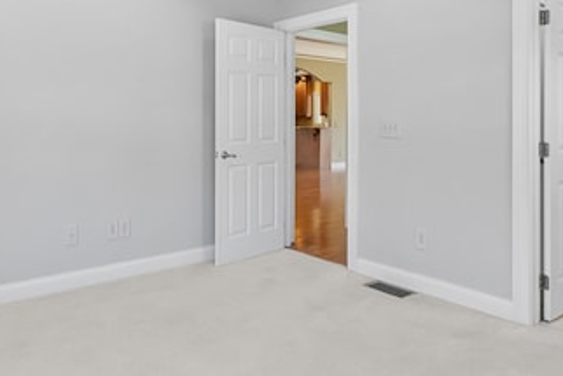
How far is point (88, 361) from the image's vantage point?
258 cm

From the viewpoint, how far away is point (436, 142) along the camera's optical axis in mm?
3467

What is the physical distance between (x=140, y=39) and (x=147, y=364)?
7.80ft

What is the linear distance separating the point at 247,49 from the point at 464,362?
9.33 ft

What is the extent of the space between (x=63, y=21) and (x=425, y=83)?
2.55 meters

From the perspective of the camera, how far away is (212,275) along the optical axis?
398 centimetres

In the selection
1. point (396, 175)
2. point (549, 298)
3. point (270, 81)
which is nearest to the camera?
point (549, 298)

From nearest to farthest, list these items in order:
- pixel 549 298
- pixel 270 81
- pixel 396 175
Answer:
pixel 549 298
pixel 396 175
pixel 270 81

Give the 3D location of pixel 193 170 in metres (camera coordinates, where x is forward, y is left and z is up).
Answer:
(4.22, 0.75, 0.16)

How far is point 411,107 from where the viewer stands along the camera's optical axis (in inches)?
141

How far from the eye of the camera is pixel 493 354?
2.75 m

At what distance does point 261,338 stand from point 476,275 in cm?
145

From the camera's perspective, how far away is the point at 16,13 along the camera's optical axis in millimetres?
3131

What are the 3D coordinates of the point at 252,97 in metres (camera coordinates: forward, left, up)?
(4.33, 0.26, 0.80)

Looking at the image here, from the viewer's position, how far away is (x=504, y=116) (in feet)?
10.2

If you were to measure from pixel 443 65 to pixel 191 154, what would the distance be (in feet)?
6.83

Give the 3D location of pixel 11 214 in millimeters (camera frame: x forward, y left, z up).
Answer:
(3280, 1781, -165)

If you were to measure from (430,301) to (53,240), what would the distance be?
2591 millimetres

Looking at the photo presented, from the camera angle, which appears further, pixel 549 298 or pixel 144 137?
pixel 144 137

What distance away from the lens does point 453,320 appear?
10.4 ft

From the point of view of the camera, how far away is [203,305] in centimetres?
336

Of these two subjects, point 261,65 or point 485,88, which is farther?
point 261,65

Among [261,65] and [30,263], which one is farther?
[261,65]
